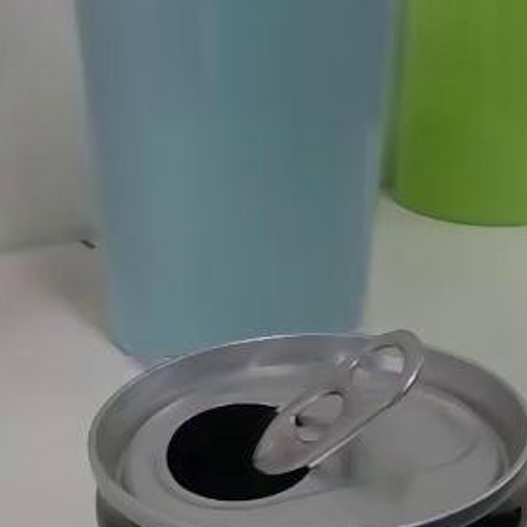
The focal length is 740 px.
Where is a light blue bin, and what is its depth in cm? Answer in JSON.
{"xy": [238, 78], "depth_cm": 31.4}
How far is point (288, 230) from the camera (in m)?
0.354
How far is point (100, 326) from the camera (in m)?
0.440
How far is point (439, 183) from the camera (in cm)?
64.6
